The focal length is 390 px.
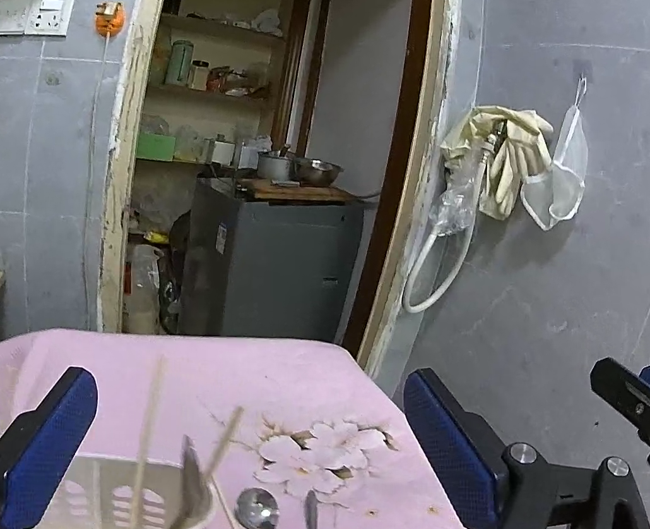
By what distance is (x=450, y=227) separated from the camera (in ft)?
2.863

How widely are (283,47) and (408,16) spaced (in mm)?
899

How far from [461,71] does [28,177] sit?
41.01 inches

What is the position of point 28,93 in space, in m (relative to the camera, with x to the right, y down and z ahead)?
(-0.507, -0.312, 0.489)

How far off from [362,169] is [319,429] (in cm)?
116.3

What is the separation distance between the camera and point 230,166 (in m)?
1.925

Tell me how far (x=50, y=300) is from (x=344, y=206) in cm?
97.8

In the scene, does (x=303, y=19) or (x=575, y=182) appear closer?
(x=575, y=182)

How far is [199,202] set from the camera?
4.732ft

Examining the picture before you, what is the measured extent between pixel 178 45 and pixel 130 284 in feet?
4.000

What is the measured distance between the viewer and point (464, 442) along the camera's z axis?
0.265 ft

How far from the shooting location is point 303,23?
5.924 ft

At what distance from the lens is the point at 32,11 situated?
430mm

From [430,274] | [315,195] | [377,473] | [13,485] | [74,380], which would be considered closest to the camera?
[13,485]

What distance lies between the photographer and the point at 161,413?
0.390 metres

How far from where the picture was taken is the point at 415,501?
357 millimetres

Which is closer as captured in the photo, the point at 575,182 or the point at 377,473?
the point at 377,473

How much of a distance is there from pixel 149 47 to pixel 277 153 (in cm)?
92.5

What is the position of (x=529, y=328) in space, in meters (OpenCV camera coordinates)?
(0.473, 0.140, 0.793)

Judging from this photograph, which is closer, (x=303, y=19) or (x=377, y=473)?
(x=377, y=473)

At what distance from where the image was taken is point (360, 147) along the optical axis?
1.479m

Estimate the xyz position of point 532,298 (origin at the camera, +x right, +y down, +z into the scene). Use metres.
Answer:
(0.479, 0.075, 0.795)

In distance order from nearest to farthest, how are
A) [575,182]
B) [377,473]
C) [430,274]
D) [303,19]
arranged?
[377,473] < [575,182] < [430,274] < [303,19]
